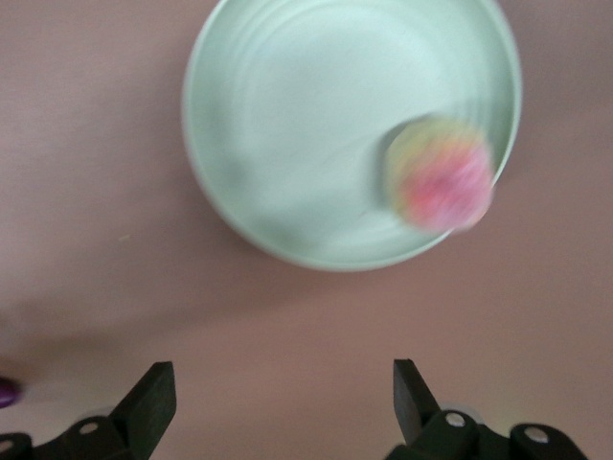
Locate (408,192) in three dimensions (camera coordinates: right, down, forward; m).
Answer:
(0.064, -0.025, 0.237)

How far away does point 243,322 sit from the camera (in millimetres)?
395

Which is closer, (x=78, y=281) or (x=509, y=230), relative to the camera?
(x=509, y=230)

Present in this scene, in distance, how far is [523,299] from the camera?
13.73 inches

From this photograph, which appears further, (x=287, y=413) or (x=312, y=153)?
(x=287, y=413)

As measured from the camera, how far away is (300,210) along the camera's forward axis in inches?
12.39

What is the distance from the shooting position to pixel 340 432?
486 millimetres

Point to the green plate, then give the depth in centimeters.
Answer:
(287, 126), 28.1 centimeters

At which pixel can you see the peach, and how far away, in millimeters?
(442, 172), 224 millimeters

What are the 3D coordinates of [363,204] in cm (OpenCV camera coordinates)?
(4.5, -2.2, 30.9)

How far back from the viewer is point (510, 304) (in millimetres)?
353

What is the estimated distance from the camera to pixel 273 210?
0.31 meters

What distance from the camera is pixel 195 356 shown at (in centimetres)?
43.2

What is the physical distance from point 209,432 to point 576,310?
47.4 cm

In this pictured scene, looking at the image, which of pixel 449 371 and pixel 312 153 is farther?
pixel 449 371

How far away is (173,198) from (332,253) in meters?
0.15

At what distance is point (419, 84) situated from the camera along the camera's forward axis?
0.26 metres

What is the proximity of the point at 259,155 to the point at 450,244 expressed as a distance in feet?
0.60

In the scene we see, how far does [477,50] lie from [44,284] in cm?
45.6
